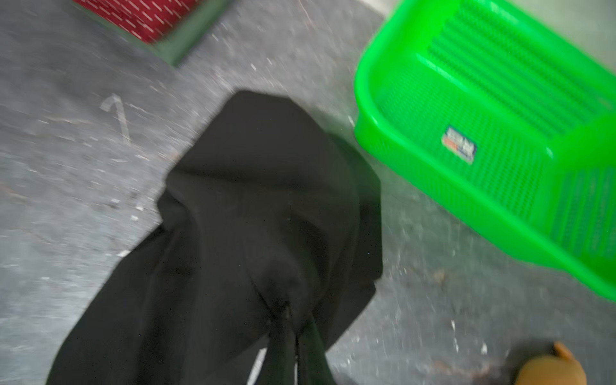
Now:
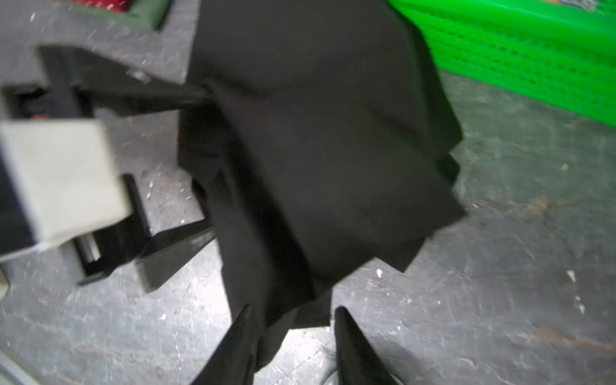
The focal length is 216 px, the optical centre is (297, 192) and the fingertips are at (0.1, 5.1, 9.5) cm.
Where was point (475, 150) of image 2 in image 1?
[408, 231]
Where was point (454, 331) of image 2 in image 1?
[385, 363]
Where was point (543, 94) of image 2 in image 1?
[446, 204]
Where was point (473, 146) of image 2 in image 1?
[407, 228]
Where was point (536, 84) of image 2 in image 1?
[444, 199]
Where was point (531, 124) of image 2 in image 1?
[439, 221]
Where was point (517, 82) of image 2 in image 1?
[433, 194]
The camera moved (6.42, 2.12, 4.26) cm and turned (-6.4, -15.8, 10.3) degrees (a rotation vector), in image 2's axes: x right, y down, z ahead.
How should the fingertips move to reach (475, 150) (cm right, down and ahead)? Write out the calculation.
Match in image 1: (408, 231)
Lens distortion: small, but non-square pixels can throw off triangulation
Depth by eye ≈ 20.2 cm
Right of the camera ≈ 16.7 cm
Down from the camera ≈ -3.7 cm
Offset = (right, down, depth) − fingertips = (16.7, -3.7, 20.2) − (0.1, 5.1, 9.5) = (16.6, -8.8, 10.7) cm
Between the fingers? no
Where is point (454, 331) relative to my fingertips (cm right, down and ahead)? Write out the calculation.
Match in image 1: (385, 363)
Lens distortion: small
With the camera's turn undone = (385, 363) rotated by (6.4, 15.8, -10.3) degrees = (486, 328)
Shift in x = 486 − 454 = 32 px
Pixels from centre = 486 − 297 = 189 px
Depth = (focal length × move right − pixels from centre × move ahead) ÷ shift = (216 × 6.42 − 189 × 4.26) ÷ 32 = (1386.72 − 805.14) ÷ 32 = 581.58 ÷ 32 = 18.2 cm
Right of the camera ≈ 13.3 cm
Down from the camera ≈ 10.9 cm
Offset = (right, down, depth) − fingertips = (13.3, 10.9, 18.2) − (0.1, 5.1, 9.5) = (13.2, 5.8, 8.7) cm
Between the fingers? no
